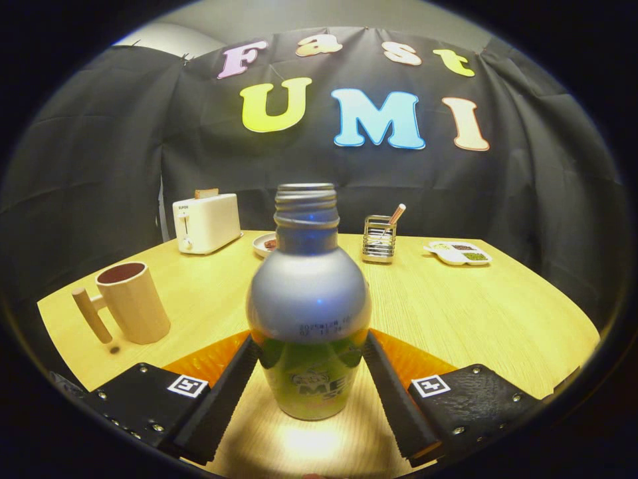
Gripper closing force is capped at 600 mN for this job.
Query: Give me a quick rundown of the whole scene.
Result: A gripper's two jaws are around a metal bottle over a light wooden table. A mug, a toaster, a wire holder and a few small dishes sit around it. Behind the table is a black cloth with colorful letters on it.
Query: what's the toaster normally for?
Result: It browns slices of bread with heat.
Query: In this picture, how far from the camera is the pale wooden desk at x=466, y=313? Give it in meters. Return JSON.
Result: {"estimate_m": 0.264}
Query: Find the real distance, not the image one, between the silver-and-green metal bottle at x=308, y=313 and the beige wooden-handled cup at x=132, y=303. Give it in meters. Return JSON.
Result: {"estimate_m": 0.249}
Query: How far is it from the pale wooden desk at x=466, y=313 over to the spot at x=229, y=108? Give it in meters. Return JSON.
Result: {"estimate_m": 1.148}
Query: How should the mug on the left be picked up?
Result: Grip it by its handle or around the body and keep it upright in case there's liquid inside.
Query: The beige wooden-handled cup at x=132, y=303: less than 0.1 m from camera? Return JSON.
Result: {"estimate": false}
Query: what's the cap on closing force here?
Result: 600 mN
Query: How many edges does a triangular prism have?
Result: A triangular prism has nine edges.
